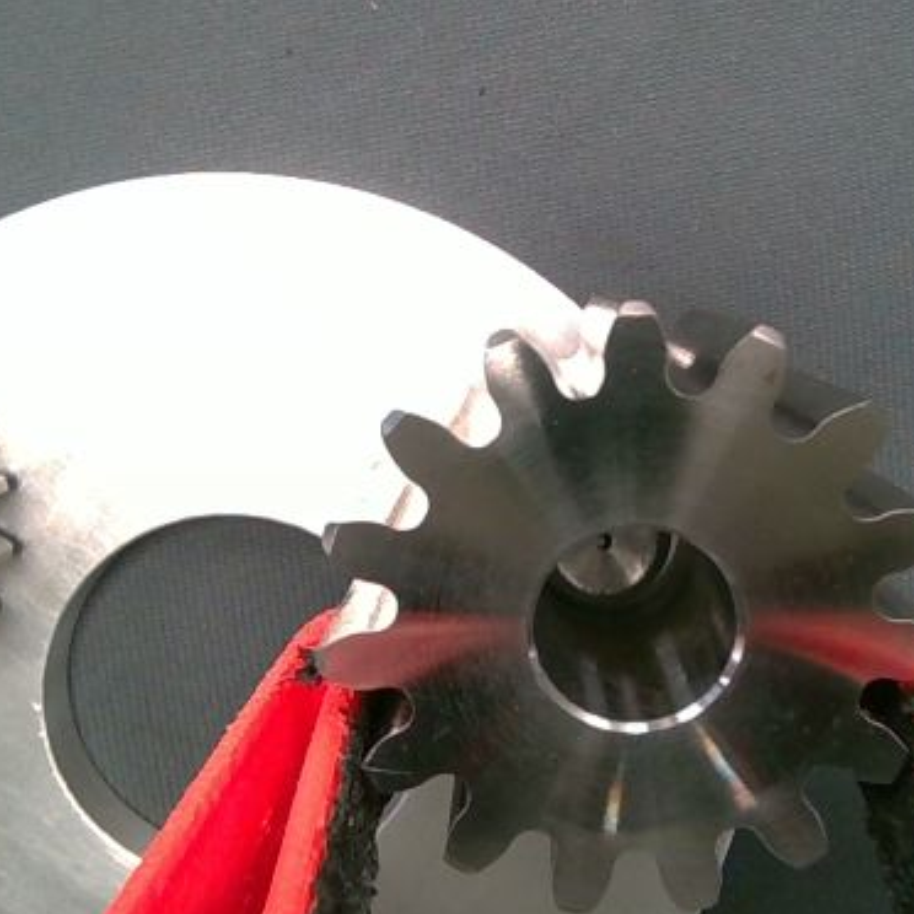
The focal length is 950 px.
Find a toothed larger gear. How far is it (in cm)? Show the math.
Pixel: (630, 632)
Edges: (394, 728), (888, 487)
Size in the image = √((888 − 394)² + (728 − 487)²) = 550 px
Physical size ≈ 4.3 cm
Distance from the camera = focal length × physical size / size in the image = 950 × 4.3 / 550 = 7.4 cm
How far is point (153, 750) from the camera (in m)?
0.129
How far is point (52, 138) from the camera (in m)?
0.124
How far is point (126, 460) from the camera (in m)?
0.120
